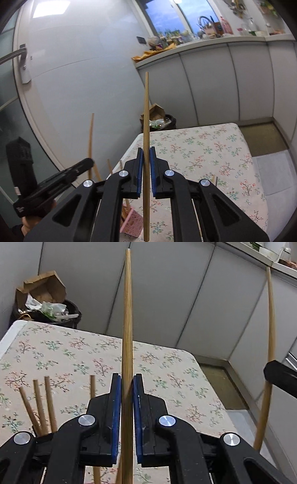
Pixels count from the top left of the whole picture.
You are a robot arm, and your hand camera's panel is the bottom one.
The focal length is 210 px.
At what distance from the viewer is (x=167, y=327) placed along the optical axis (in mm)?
1098

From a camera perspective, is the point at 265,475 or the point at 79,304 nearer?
the point at 265,475

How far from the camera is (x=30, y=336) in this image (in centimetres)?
48.1

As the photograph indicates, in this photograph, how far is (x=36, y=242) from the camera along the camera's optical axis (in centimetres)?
66.6

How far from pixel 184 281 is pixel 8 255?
0.793 metres

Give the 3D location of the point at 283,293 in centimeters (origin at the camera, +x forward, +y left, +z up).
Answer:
(88.5, -73.0, 32.9)

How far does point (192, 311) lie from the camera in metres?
1.062

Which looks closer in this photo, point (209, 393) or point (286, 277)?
point (209, 393)

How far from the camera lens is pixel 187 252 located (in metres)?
0.867

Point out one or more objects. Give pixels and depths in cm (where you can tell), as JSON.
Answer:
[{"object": "floral cloth", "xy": [74, 359], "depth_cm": 49.2}, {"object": "wooden chopstick", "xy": [127, 325]}]

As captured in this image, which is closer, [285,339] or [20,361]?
[20,361]

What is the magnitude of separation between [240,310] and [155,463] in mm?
1205

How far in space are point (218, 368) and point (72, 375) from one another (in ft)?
3.668

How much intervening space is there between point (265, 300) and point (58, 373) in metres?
1.121

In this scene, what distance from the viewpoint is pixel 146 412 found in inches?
3.52

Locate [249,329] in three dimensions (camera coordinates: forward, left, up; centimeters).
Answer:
(114.3, -61.8, 17.8)

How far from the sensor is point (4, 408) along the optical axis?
11.92 inches

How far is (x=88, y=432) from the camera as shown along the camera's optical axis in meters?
0.077
